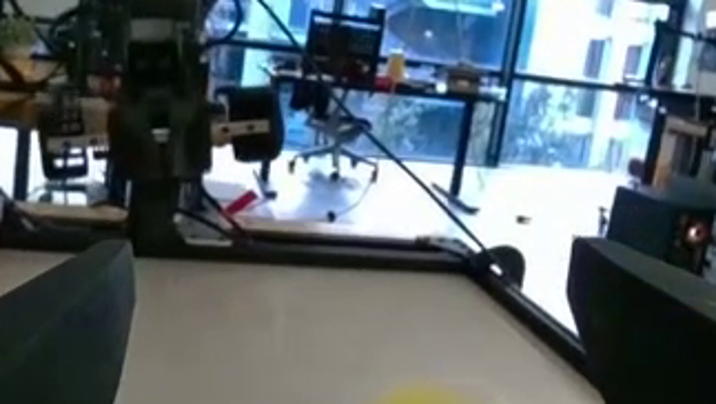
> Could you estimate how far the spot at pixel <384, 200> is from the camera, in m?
From the viewpoint of this photo, the spot at pixel <384, 200> is 4.17 m away.
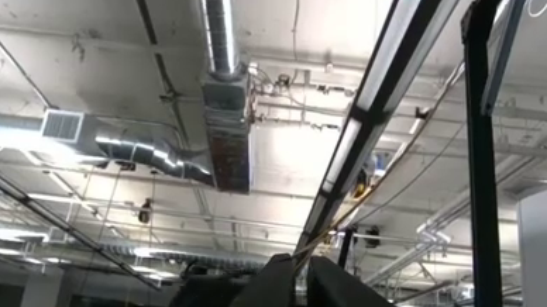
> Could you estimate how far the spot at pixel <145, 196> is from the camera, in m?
From the viewpoint of this photo, the spot at pixel <145, 196> is 4.92 m away.
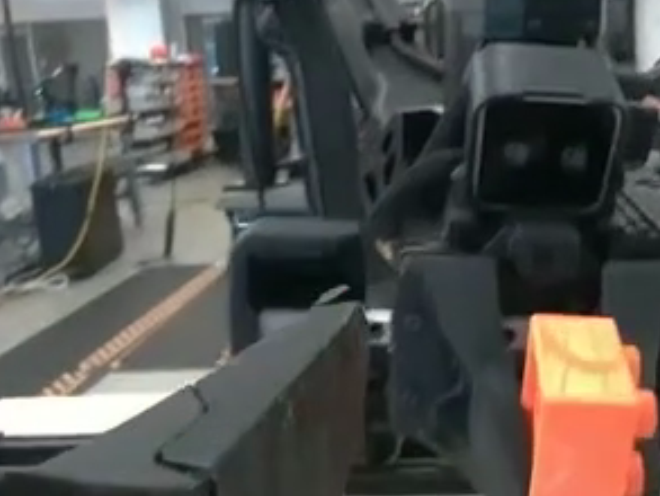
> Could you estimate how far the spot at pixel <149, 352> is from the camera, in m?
From the viewpoint of this photo, the spot at pixel <149, 352> is 3.06 m away.
